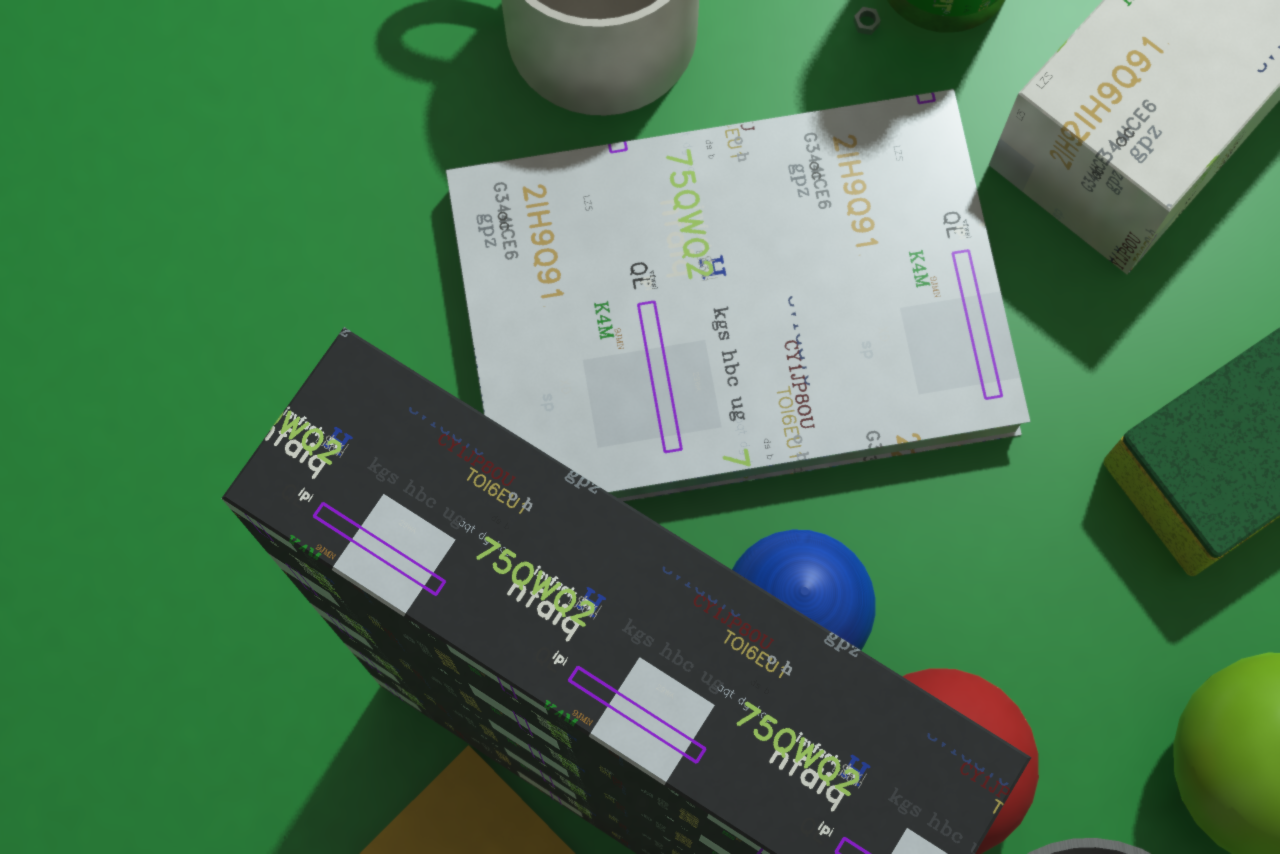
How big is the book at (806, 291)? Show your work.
Actual size ≈ 20.7 cm
Opposite edges: (474, 345), (993, 262)
Size in pixels = √((993 - 474)² + (345 - 262)²) = 526 px
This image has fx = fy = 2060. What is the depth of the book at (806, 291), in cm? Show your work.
Depth = focal length · actual size / size in pixels = 2060 · 20.7 / 526 = 81.1 cm
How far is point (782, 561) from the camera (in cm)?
74.7
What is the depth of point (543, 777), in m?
0.698
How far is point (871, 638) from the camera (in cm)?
79.3
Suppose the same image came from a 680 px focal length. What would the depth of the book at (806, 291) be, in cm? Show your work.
Depth = focal length · actual size / size in pixels = 680 · 20.7 / 526 = 26.8 cm
